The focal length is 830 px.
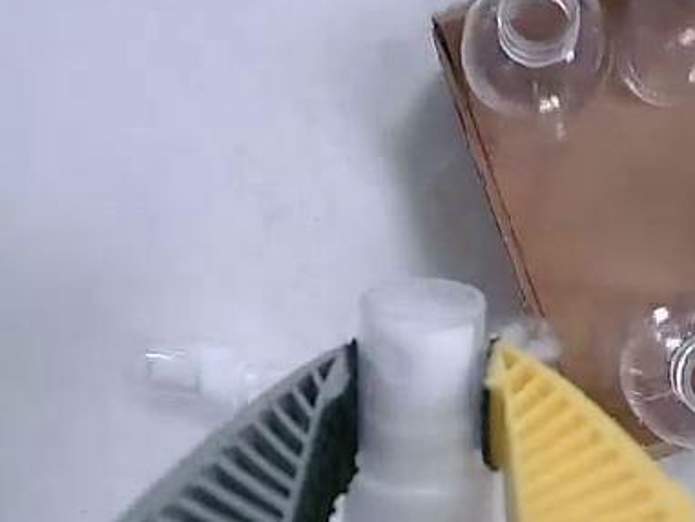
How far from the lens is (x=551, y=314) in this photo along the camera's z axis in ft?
0.97

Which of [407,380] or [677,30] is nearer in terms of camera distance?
[407,380]

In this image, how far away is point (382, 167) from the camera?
0.30m

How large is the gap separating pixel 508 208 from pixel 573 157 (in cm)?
3.0

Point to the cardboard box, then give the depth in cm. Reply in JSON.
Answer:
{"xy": [484, 172], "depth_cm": 26.0}

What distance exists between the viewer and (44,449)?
326mm

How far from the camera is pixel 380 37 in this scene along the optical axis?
296mm

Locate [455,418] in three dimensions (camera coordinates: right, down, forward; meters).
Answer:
(0.017, 0.024, 0.126)

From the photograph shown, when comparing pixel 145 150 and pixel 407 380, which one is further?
pixel 145 150

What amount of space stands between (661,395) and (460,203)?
0.368ft

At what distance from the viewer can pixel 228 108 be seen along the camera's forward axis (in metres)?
0.31

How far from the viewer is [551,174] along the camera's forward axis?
0.29 m

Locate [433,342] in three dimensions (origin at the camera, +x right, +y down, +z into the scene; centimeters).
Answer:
(1.3, 1.2, 12.3)

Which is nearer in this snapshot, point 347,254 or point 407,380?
point 407,380

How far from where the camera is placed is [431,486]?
0.417 ft

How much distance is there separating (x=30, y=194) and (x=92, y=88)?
0.05 m

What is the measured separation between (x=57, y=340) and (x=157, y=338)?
0.04 metres

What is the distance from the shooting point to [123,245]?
31.8 centimetres
